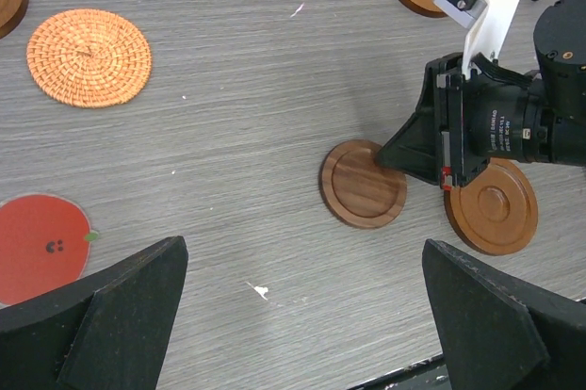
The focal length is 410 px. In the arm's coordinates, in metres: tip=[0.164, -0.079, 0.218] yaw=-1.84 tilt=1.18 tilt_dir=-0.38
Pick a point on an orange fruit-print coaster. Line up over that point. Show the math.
Orange fruit-print coaster: pixel (35, 235)
Spot straight below the gripper: (240, 285)
Gap right in the picture ≈ -0.159 m
Gap up in the picture ≈ 0.033 m
Picture right, in the arm's axes = (cos(yaw), sin(yaw)) = (cos(-1.84), sin(-1.84)) = (-0.266, -0.964)
Picture up, in the arm's axes = (-sin(yaw), cos(yaw)) = (0.964, -0.266)
Move = gap right × picture right + gap up × picture up = -0.159 × (-0.266, -0.964) + 0.033 × (0.964, -0.266) = (0.074, 0.144) m
Goal = tip + move = (0.164, -0.079) + (0.074, 0.144) = (0.238, 0.065) m
Length of the move = √(0.074² + 0.144²) = 0.162 m
Lined up to begin with (within 0.02 m)? 0.162 ≥ 0.02, so no
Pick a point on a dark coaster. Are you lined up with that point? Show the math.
Dark coaster: pixel (365, 188)
Spot straight below the gripper: (240, 285)
Gap right in the picture ≈ 0.113 m
Gap up in the picture ≈ 0.093 m
Picture right, in the arm's axes = (cos(yaw), sin(yaw)) = (cos(-1.84), sin(-1.84)) = (-0.266, -0.964)
Picture up, in the arm's axes = (-sin(yaw), cos(yaw)) = (0.964, -0.266)
Move = gap right × picture right + gap up × picture up = 0.113 × (-0.266, -0.964) + 0.093 × (0.964, -0.266) = (0.060, -0.134) m
Goal = tip + move = (0.164, -0.079) + (0.060, -0.134) = (0.224, -0.213) m
Length of the move = √(0.060² + (-0.134)²) = 0.147 m
Lined up (within 0.02 m)? 0.147 ≥ 0.02, so no
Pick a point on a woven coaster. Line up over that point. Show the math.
Woven coaster: pixel (89, 57)
Spot straight below the gripper: (240, 285)
Gap right in the picture ≈ -0.142 m
Gap up in the picture ≈ 0.190 m
Picture right, in the arm's axes = (cos(yaw), sin(yaw)) = (cos(-1.84), sin(-1.84)) = (-0.266, -0.964)
Picture up, in the arm's axes = (-sin(yaw), cos(yaw)) = (0.964, -0.266)
Move = gap right × picture right + gap up × picture up = -0.142 × (-0.266, -0.964) + 0.190 × (0.964, -0.266) = (0.221, 0.086) m
Goal = tip + move = (0.164, -0.079) + (0.221, 0.086) = (0.385, 0.007) m
Length of the move = √(0.221² + 0.086²) = 0.237 m
Lined up to begin with (within 0.02 m)? 0.237 ≥ 0.02, so no
